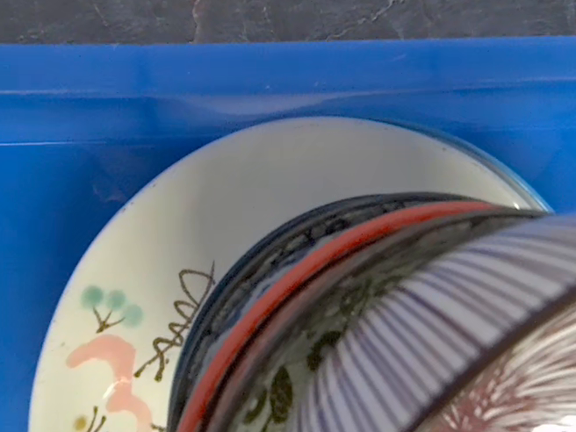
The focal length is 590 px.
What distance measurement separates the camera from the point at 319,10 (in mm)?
247

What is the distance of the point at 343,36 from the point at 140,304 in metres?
0.13

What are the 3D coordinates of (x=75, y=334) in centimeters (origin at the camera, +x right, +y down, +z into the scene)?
(-7.0, 3.6, 19.1)

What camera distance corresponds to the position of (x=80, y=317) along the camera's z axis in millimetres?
191

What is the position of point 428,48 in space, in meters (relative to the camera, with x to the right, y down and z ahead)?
(0.035, -0.040, 0.152)

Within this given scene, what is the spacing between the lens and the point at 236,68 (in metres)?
0.14

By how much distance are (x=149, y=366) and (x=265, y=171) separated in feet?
0.25

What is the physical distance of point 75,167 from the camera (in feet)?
0.74

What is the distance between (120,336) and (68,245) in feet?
0.16

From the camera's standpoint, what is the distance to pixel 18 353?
0.739 ft

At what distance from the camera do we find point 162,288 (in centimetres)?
20.3

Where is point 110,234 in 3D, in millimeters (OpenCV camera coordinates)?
(-58, 5, 189)

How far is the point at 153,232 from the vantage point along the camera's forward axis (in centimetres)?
19.5

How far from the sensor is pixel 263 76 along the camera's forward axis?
0.478 ft

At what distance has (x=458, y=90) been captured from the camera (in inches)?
6.32
